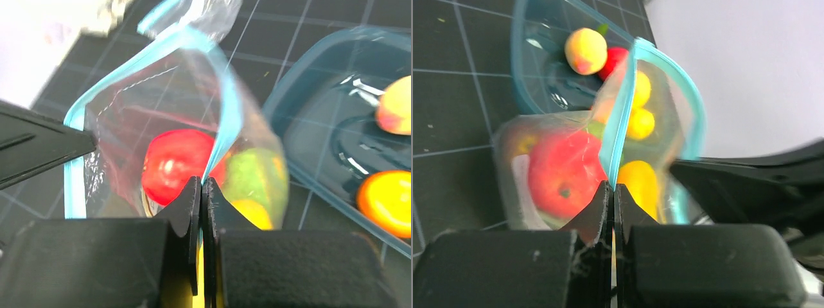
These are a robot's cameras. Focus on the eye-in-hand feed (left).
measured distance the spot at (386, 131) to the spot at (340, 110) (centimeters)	7.1
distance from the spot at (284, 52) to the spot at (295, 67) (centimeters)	13.1
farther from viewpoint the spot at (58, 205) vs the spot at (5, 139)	spot at (58, 205)
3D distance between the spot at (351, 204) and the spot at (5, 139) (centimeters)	39.1
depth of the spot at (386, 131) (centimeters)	37.2
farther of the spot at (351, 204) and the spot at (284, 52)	spot at (284, 52)
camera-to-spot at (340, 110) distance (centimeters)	40.3
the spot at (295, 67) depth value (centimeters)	36.3
